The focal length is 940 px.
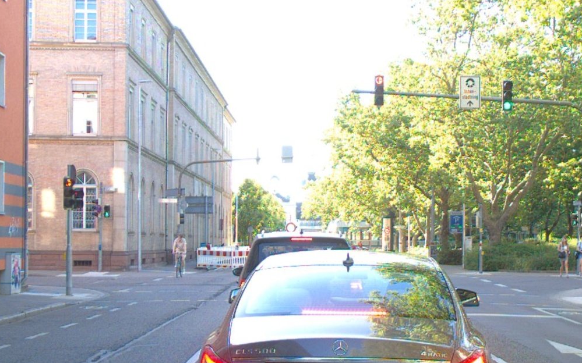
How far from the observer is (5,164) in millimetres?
25878

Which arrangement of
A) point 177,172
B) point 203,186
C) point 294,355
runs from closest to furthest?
1. point 294,355
2. point 177,172
3. point 203,186

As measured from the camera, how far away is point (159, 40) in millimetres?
54504

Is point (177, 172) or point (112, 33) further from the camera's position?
point (177, 172)

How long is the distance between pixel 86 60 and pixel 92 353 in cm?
3340

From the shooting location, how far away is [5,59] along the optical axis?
85.6 ft

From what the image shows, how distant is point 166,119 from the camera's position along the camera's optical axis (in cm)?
5680

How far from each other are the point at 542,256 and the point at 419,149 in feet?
59.7

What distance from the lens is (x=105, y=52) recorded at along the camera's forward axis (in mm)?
45019

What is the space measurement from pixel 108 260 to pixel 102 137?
552 cm

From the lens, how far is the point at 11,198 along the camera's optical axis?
26.4m

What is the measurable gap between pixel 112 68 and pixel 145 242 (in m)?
9.46

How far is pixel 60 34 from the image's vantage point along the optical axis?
148 ft

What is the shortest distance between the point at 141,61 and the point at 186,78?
15291 millimetres

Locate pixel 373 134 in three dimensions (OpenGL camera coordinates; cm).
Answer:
(645, 351, -7371)

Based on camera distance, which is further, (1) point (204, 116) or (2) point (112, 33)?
(1) point (204, 116)

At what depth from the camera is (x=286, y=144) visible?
48.2m

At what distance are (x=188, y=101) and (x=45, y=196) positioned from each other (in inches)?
832

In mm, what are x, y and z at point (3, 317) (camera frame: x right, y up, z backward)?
(-5689, -2574, -18781)

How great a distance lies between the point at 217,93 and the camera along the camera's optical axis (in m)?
80.7

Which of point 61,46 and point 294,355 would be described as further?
point 61,46

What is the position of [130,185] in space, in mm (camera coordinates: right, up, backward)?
(-7728, -212, -45737)

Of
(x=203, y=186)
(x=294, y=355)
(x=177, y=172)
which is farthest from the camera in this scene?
(x=203, y=186)
